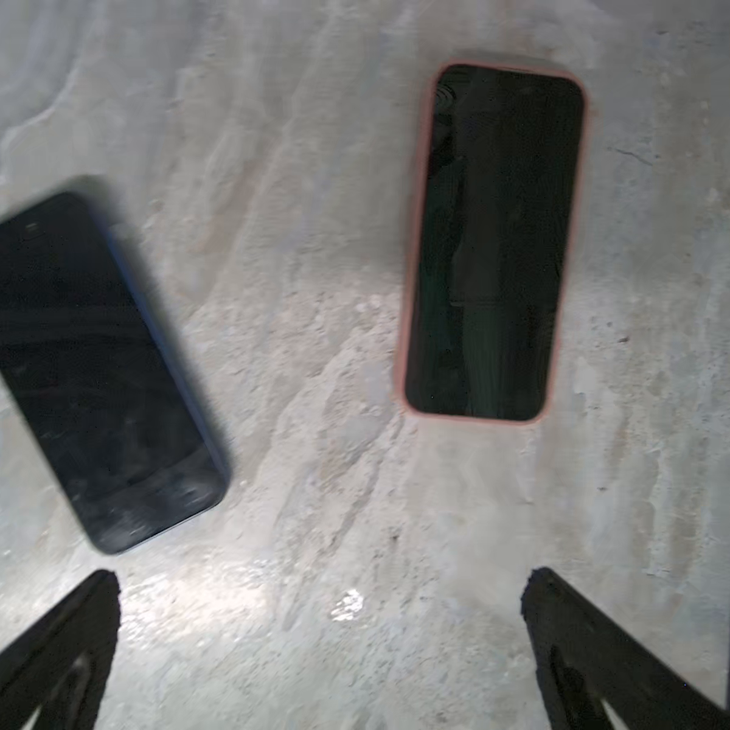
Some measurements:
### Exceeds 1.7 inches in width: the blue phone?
Yes.

